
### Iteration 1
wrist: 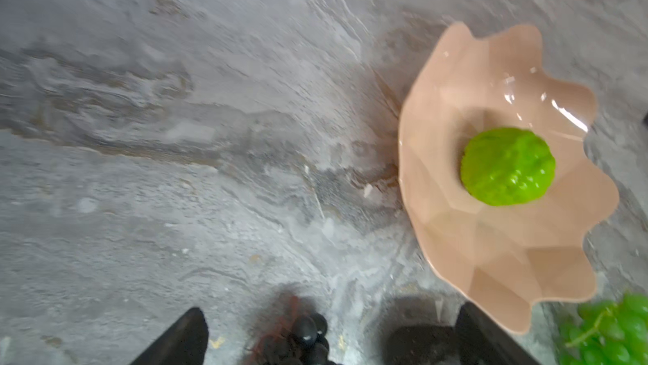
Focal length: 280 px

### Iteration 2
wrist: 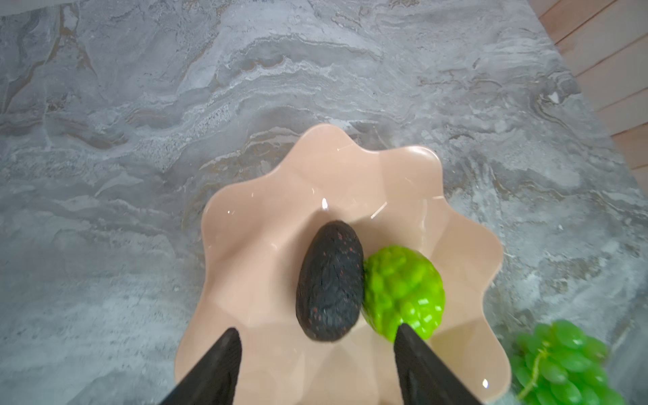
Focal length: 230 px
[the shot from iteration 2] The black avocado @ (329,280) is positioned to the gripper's right.
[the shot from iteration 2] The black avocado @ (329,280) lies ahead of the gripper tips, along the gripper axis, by 0.069 m.
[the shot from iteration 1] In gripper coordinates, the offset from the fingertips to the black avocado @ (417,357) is 0.069 m right, 0.134 m down and 0.066 m forward.
